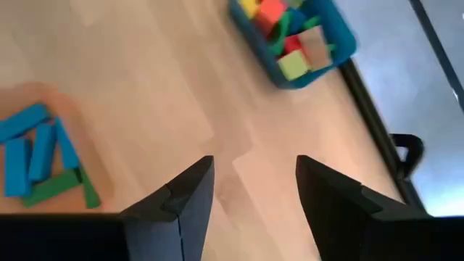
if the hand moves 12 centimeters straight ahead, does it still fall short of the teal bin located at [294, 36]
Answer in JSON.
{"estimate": true}
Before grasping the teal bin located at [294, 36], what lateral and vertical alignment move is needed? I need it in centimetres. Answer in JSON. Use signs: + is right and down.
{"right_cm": 8.7, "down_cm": -6.2}
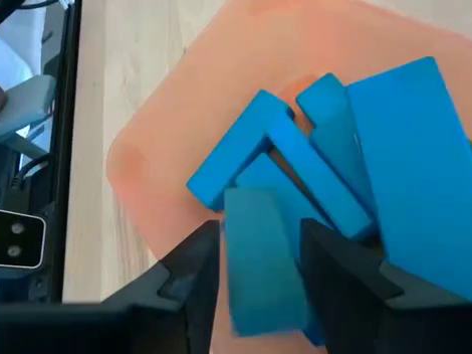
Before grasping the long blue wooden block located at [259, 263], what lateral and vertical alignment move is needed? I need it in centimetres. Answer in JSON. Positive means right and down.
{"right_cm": -0.1, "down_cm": 0.5}
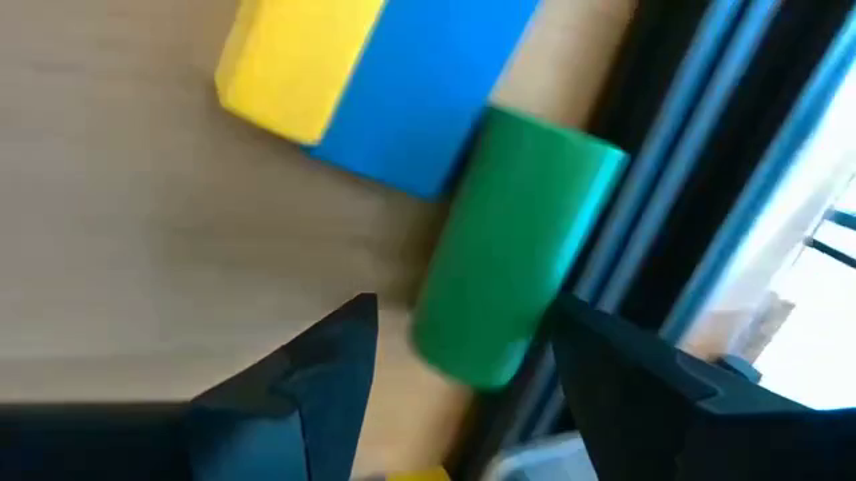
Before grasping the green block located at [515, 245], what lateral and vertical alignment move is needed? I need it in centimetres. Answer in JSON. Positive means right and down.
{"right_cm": 0.9, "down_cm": -2.2}
